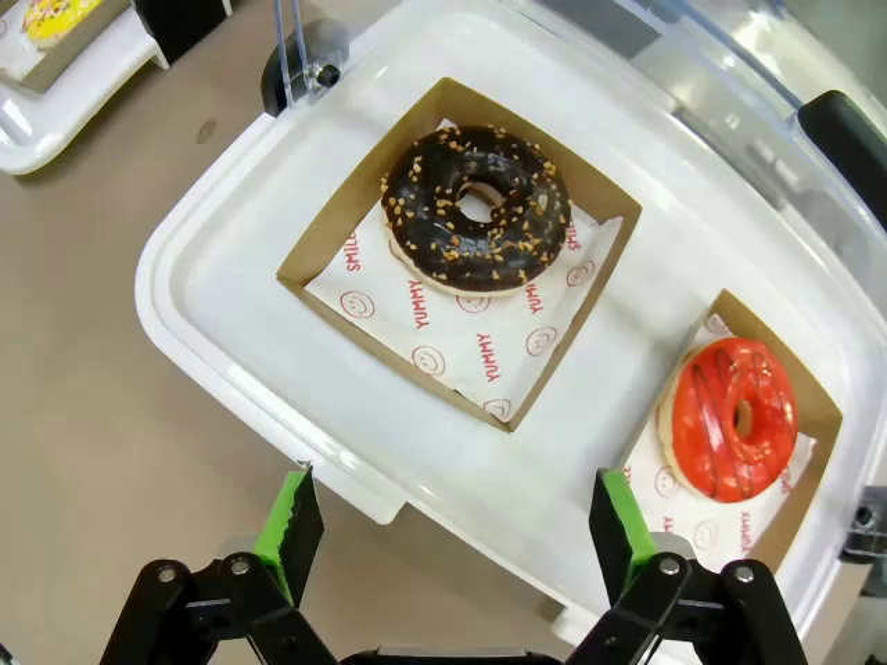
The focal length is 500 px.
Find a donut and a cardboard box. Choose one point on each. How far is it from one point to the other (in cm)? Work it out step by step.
Donut: at (469, 256), depth ≈ 22.3 cm
Cardboard box: at (451, 100), depth ≈ 25.0 cm
Offset in the image plane ≈ 9.3 cm
Depth offset = 25.0 - 22.3 = 2.7 cm
Total distance = √(offset in the image plane² + depth offset²) = √(9.3² + 2.7²) = 9.7 cm
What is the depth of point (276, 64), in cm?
20.1
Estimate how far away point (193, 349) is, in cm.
21.7
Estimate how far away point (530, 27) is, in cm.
29.1
